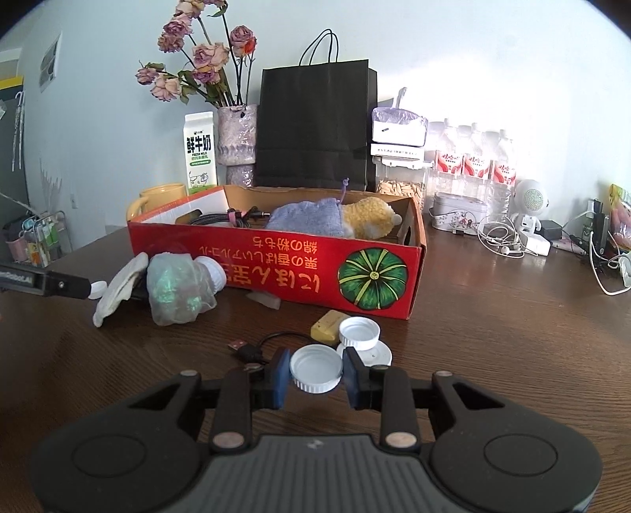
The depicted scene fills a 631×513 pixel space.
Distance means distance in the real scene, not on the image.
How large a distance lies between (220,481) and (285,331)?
0.647 ft

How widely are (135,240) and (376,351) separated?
0.30 m

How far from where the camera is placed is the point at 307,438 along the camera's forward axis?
57mm

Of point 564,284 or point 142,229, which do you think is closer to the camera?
point 142,229

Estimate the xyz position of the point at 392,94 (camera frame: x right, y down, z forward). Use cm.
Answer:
(17.1, -42.9, 54.5)

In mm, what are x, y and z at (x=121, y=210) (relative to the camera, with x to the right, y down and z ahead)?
(-854, -324, 1046)

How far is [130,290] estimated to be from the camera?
0.23m

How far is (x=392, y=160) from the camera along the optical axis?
0.50 meters

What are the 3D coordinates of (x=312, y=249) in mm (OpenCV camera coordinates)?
(-4, -29, 247)

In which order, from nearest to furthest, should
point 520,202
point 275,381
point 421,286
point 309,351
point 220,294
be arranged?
point 275,381
point 309,351
point 220,294
point 421,286
point 520,202

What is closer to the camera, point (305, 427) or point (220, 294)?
point (305, 427)

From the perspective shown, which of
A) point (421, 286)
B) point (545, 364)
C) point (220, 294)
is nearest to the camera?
point (545, 364)

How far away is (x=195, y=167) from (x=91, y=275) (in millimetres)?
390

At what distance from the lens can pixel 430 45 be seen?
456mm

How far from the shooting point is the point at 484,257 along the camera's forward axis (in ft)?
1.33

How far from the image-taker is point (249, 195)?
48.3 cm

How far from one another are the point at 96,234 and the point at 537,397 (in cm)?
171.8

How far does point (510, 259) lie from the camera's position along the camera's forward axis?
16.06 inches

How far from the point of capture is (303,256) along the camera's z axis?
25.2 cm

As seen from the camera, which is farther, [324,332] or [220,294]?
[220,294]

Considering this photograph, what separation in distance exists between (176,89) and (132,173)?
579 millimetres

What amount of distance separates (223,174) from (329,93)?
1.126ft

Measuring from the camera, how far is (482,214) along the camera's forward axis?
48.5 cm
